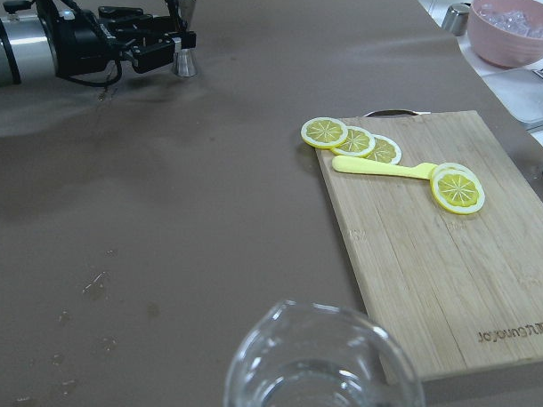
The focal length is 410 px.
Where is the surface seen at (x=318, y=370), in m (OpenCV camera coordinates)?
(0.039, 0.139, 0.343)

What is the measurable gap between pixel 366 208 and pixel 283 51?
0.350 m

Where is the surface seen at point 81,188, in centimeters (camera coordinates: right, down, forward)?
(-21.2, -1.6, 46.2)

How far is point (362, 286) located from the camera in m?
0.391

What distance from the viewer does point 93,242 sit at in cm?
41.9

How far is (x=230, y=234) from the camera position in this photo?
436 millimetres

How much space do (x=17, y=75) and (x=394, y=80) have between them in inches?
20.18

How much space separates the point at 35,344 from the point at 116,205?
0.512 ft

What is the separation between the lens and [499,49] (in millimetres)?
801

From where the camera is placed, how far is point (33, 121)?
52.7cm

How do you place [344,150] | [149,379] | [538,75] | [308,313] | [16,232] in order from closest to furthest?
[149,379]
[308,313]
[16,232]
[344,150]
[538,75]

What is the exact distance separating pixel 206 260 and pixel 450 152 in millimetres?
327

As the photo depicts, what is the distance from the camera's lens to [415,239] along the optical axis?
423mm

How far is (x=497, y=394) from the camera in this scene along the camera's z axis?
34.7 centimetres

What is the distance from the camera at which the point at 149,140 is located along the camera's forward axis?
20.38 inches

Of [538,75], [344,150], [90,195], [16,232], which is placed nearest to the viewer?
[16,232]

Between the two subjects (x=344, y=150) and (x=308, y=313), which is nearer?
(x=308, y=313)

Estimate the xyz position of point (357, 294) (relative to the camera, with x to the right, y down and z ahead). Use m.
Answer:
(0.083, 0.089, 0.399)

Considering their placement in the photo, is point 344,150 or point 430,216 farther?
point 344,150

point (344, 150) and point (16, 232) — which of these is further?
point (344, 150)

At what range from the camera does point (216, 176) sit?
486mm

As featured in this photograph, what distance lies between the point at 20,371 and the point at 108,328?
7.2cm

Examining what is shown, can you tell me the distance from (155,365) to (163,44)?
388 millimetres
